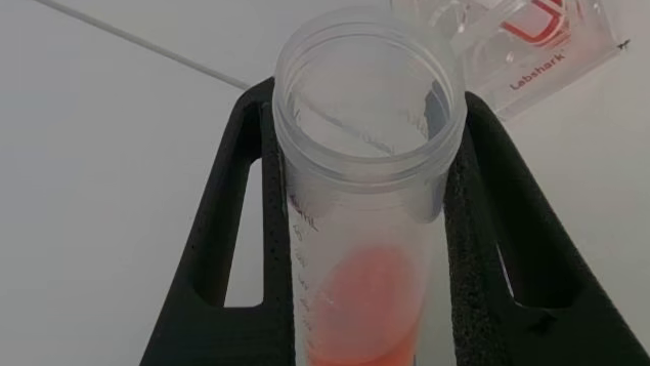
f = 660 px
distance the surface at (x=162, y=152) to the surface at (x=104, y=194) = 0.044 m.
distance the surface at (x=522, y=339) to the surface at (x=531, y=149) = 0.330 m.
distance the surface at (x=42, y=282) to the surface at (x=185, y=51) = 0.165 m.
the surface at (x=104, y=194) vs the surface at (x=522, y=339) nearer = The surface at (x=522, y=339).
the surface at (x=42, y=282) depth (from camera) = 0.303 m.
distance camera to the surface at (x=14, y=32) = 0.335 m.
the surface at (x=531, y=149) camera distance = 0.388 m.
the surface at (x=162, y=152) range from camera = 0.366 m.
